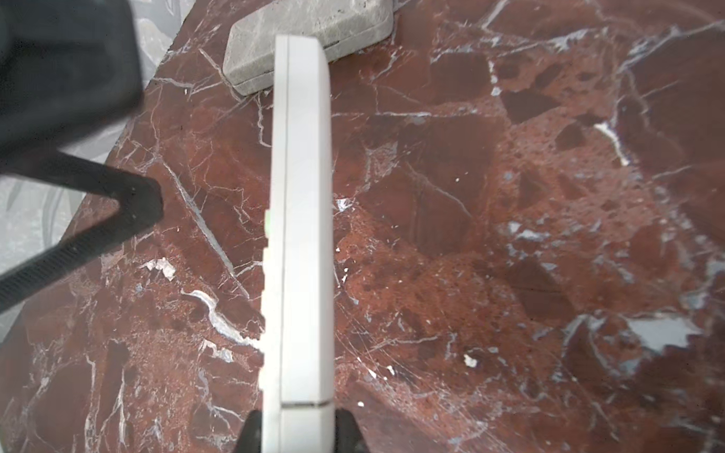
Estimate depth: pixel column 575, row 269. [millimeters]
Pixel column 575, row 269 sits about 201 mm away.
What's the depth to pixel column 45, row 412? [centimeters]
Somewhere near 30.0 cm.
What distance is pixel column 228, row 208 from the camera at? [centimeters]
About 30.6 cm from the camera.
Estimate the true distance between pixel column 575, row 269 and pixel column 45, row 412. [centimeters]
Somewhere around 45.5 cm.
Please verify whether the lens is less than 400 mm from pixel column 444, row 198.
Yes.
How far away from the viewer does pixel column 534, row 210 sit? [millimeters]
It's about 218 mm away.
